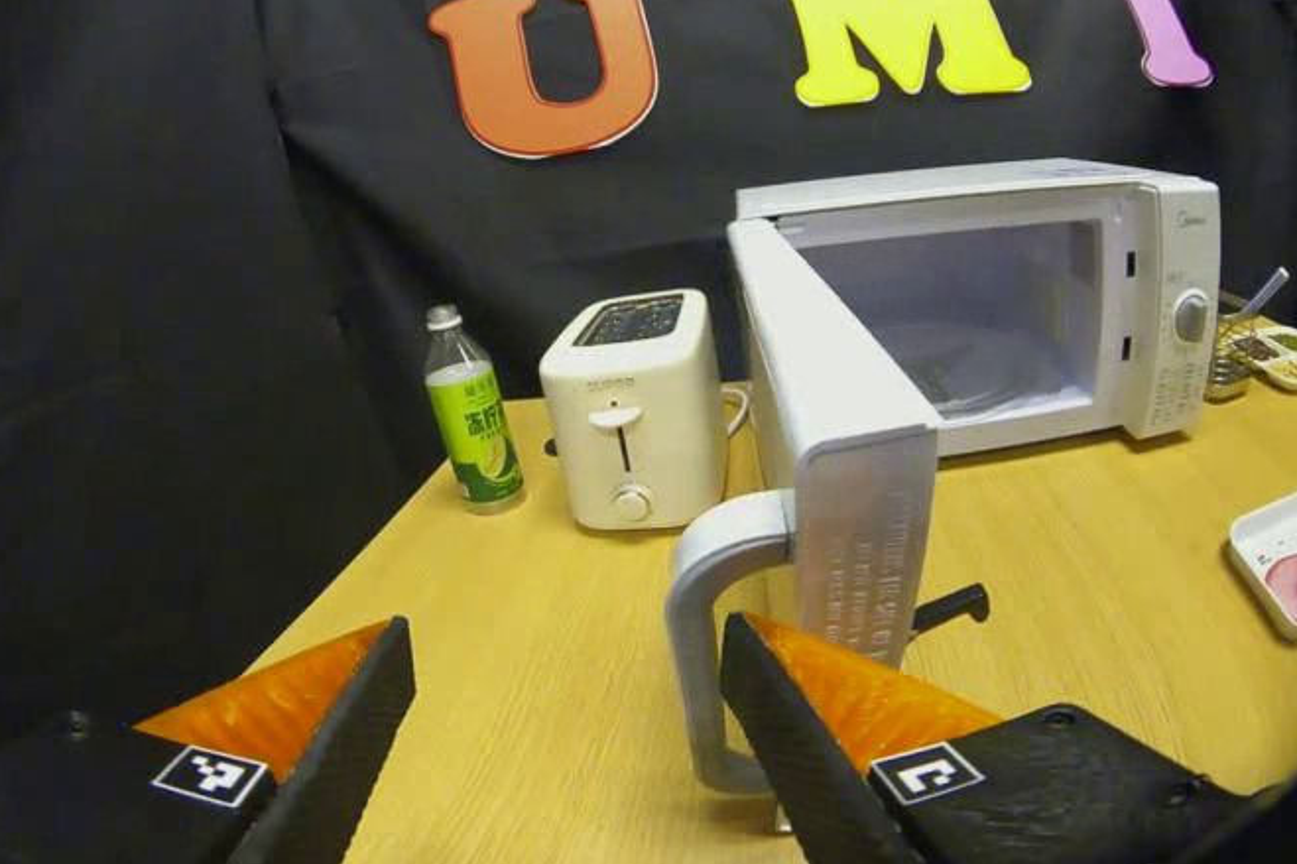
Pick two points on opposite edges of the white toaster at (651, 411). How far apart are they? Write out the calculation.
Actual span ~ 12.2 cm
Edges: (551, 427), (720, 401)
Apparent span = sqrt((720 - 551)**2 + (427 - 401)**2) = 171 px
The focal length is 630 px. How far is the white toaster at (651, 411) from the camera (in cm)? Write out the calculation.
Distance = focal length * actual span / apparent span = 630 * 12.2 / 171 = 44.9 cm
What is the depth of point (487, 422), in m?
0.505
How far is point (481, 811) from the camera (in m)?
0.222
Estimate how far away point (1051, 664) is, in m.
0.221
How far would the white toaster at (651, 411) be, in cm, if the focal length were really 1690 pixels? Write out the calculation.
Distance = focal length * actual span / apparent span = 1690 * 12.2 / 171 = 120.6 cm
